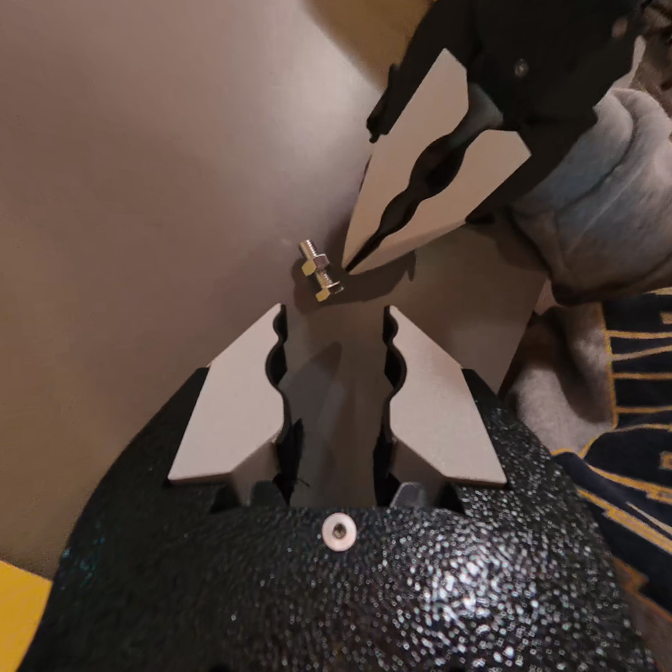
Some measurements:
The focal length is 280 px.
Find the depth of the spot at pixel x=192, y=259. 15.7 centimetres or so.
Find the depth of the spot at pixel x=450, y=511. 6.2 centimetres or so.
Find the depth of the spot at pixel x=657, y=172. 19.2 centimetres or so.
